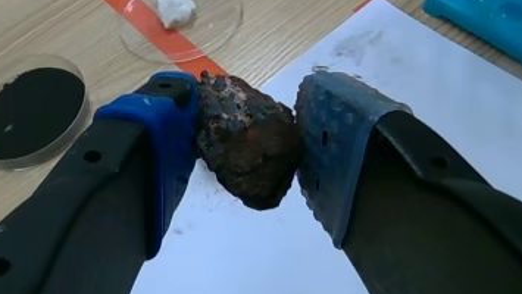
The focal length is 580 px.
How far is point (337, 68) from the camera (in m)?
0.37
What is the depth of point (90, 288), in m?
0.09
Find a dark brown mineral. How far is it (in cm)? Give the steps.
Position in the image: (247, 134)
Edge pixels: (200, 116), (293, 172)
Apparent size = √((293 - 200)² + (172 - 116)²) = 109 px
Physical size ≈ 2.6 cm
Distance from the camera = focal length · physical size / apparent size = 580 · 2.6 / 109 = 13.8 cm
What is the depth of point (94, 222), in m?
0.09
